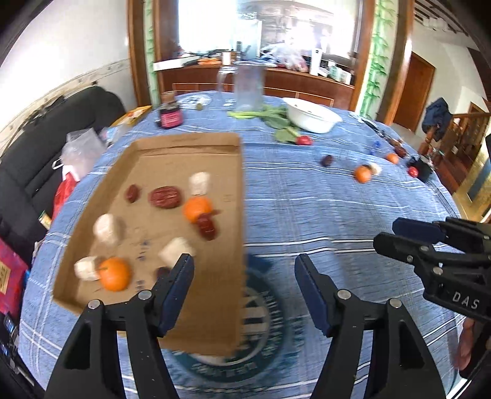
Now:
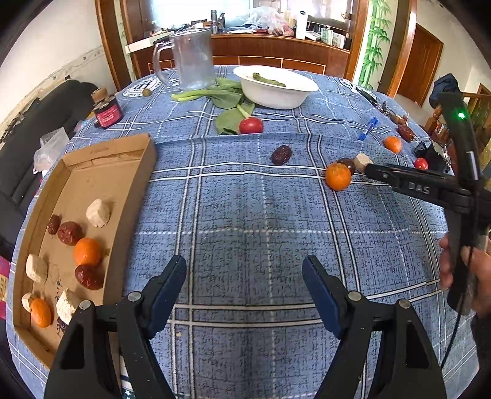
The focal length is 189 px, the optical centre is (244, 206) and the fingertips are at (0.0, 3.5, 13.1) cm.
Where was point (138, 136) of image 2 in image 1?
[229, 134]
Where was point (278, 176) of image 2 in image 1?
[328, 172]
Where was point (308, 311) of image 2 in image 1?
[366, 243]
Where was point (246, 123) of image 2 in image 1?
[300, 139]
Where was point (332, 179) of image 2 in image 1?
[360, 176]
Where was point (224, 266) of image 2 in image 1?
[314, 217]
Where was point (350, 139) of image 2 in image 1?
[365, 154]
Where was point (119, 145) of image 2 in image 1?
[207, 138]
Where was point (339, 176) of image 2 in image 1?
[364, 174]
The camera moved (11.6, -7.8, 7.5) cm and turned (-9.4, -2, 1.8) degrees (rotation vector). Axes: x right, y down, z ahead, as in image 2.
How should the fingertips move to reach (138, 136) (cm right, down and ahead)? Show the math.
Same point in image 1: (229, 134)
Lens distortion: too large to triangulate
Depth by eye ~ 19.9 cm
Right of the camera ~ -13.4 cm
Down from the camera ~ -8.9 cm
Offset = (right, down, depth) - fingertips = (-13.4, -8.9, 19.9) - (0.0, 3.5, 13.1) = (-13.4, -12.4, 6.8) cm
If I closed now, would that point be between the fingertips? no
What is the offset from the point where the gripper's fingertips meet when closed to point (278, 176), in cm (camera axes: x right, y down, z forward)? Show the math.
Same point in image 1: (328, 172)
Lens distortion: too large to triangulate
Depth by eye ~ 21.2 cm
Right of the camera = (x - centre x) * depth / focal length = (278 - 244) * 21.2 / 189 = 3.8 cm
Down from the camera = (y - centre y) * depth / focal length = (176 - 206) * 21.2 / 189 = -3.4 cm
Offset = (right, down, depth) - fingertips = (3.8, -3.4, 21.2) - (0.0, 3.5, 13.1) = (3.8, -6.9, 8.1) cm
If I closed now, would that point be between the fingertips? no
